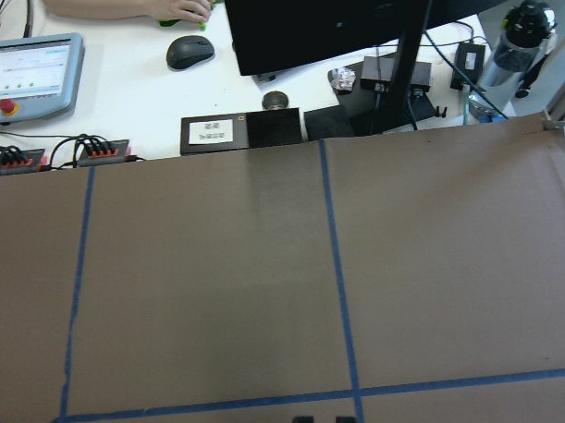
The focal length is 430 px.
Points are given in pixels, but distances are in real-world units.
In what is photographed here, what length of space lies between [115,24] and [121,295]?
28.42 inches

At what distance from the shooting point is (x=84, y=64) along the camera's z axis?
3.264ft

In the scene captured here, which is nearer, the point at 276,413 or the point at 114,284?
the point at 276,413

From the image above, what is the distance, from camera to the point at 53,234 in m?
0.70

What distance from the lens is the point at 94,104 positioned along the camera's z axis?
0.94 meters

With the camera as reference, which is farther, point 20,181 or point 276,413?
point 20,181

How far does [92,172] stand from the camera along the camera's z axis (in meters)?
0.74

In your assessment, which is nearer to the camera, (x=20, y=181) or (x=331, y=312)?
(x=331, y=312)

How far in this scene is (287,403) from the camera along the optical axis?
1.863 feet

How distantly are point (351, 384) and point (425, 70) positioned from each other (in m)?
0.64

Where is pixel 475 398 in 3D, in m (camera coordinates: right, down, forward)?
(0.252, 0.244, 0.554)

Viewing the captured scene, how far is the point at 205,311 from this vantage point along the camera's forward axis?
0.63m

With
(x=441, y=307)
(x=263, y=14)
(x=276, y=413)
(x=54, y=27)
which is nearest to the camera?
(x=276, y=413)

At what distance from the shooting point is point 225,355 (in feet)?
1.97

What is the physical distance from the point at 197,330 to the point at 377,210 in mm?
328

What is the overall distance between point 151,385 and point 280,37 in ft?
1.85

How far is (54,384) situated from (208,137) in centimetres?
46.7

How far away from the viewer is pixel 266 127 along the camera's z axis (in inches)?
31.36

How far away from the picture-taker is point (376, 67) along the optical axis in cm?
88.5

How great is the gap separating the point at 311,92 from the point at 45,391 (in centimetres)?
70.9

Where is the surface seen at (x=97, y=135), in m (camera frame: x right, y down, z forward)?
(-0.389, -0.160, 0.903)

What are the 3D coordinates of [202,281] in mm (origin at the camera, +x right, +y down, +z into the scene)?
(-120, 105, 646)

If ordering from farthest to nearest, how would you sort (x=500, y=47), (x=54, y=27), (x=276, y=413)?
(x=54, y=27), (x=500, y=47), (x=276, y=413)
